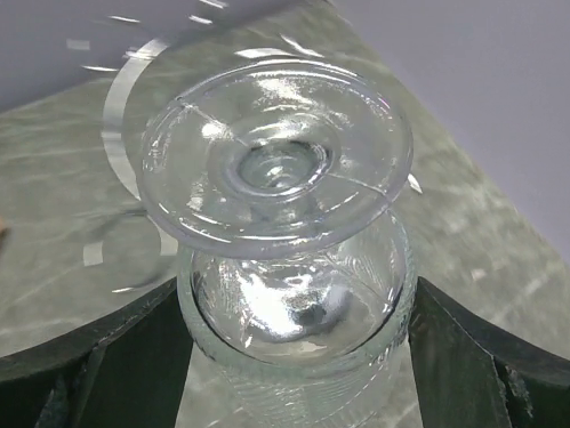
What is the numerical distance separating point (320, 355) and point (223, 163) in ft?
0.17

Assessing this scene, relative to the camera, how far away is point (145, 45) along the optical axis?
705 mm

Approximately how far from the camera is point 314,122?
105 mm

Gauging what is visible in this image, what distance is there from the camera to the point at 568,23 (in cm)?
36.8

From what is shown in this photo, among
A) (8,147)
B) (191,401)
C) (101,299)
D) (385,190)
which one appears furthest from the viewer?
(8,147)

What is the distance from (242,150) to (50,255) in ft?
1.61

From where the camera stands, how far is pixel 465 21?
1.567 ft

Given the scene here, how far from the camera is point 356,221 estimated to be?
87 mm

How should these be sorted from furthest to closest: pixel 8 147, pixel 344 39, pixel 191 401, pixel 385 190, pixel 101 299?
pixel 344 39
pixel 8 147
pixel 101 299
pixel 191 401
pixel 385 190

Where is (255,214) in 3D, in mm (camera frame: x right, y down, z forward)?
(-6, 0, 93)

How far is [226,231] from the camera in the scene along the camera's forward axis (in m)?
0.09

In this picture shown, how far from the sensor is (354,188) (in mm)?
91

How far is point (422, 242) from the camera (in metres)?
0.49

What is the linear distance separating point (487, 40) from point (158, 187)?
0.47 meters

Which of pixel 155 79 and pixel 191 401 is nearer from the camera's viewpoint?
pixel 191 401

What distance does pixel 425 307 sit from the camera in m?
0.12

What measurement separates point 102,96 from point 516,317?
0.60 metres

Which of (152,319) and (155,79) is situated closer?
(152,319)

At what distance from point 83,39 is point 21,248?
0.32 m

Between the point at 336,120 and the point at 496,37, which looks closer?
the point at 336,120

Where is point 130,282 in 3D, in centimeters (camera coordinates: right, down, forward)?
(-16.5, 7.4, 49.2)

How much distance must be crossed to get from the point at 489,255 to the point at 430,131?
18.2 cm

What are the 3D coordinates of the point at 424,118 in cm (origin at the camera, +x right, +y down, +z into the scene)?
(18.2, -12.5, 58.0)
